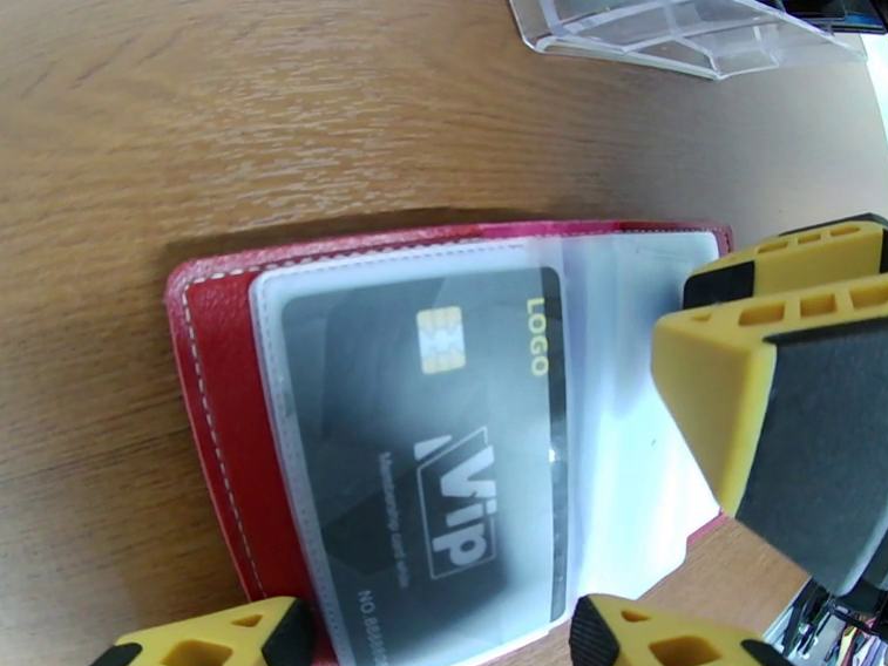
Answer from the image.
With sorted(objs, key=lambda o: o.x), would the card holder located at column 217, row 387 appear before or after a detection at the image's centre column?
before
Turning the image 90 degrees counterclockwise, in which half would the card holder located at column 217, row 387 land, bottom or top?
bottom
